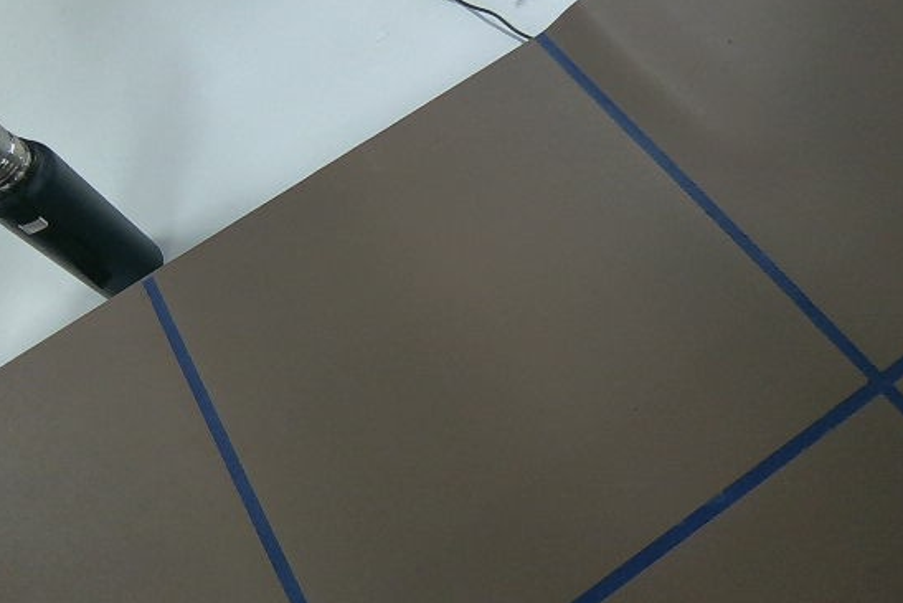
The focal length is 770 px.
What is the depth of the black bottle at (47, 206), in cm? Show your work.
True span ≈ 6.9 cm
Endpoints: (21, 238), (76, 172)
Apparent span = √((76 - 21)² + (238 - 172)²) = 86 px
Distance = focal length × true span / apparent span = 770 × 6.9 / 86 = 61.8 cm
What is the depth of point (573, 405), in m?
0.536
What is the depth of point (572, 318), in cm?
56.5
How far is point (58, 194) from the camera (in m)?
0.622
